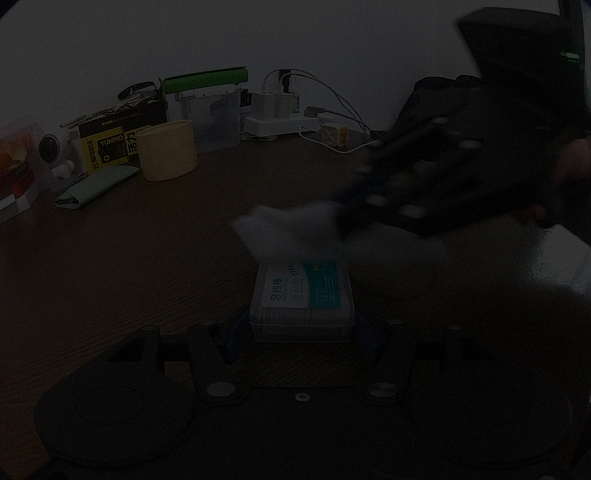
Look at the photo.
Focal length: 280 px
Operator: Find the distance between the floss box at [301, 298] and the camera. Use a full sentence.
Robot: The estimated depth of the floss box at [301, 298] from the camera is 5.2 inches.
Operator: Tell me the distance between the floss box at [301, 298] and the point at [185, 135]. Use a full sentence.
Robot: Between the floss box at [301, 298] and the point at [185, 135], the distance is 13.2 inches.
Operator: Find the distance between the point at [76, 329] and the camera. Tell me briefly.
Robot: The camera depth at the point at [76, 329] is 5.7 inches.
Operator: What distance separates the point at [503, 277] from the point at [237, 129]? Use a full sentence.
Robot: Measured in 3D, the distance from the point at [503, 277] to the point at [237, 129] is 18.8 inches.
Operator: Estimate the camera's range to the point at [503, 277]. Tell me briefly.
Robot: The camera depth at the point at [503, 277] is 7.6 inches.
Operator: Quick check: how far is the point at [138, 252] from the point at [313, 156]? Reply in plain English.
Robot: Straight-line distance, the point at [138, 252] to the point at [313, 156]: 12.0 inches.
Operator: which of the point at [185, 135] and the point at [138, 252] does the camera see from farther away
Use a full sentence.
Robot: Between the point at [185, 135] and the point at [138, 252], the object deeper in the scene is the point at [185, 135].
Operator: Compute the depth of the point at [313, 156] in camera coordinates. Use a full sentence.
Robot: Seen from the camera, the point at [313, 156] lies at a depth of 16.9 inches.
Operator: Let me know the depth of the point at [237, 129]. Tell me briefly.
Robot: The camera depth at the point at [237, 129] is 18.8 inches.
